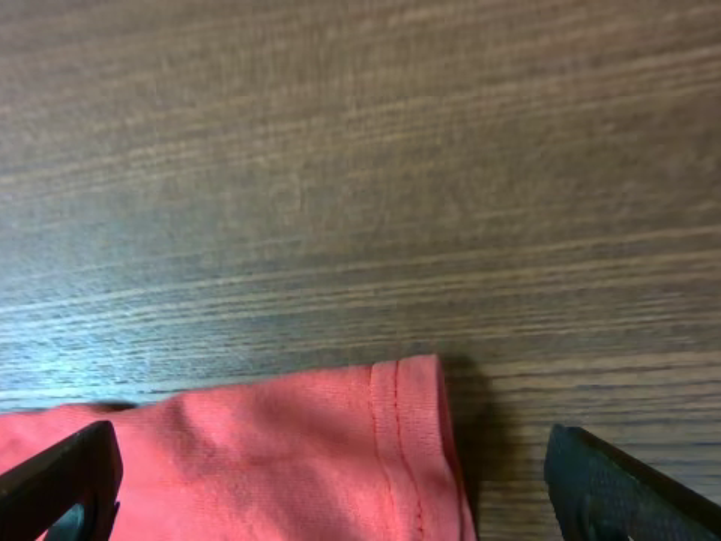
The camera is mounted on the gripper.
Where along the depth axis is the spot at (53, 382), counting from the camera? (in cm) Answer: 13.6 centimetres
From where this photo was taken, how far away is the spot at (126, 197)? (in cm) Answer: 14.4 centimetres
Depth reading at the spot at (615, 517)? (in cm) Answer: 7.6 centimetres
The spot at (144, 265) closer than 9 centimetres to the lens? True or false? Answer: false
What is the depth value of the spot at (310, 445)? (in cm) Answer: 11.8 centimetres
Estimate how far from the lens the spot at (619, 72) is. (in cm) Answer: 12.5 centimetres
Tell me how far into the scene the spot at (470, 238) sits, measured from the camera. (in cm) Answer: 12.3 centimetres
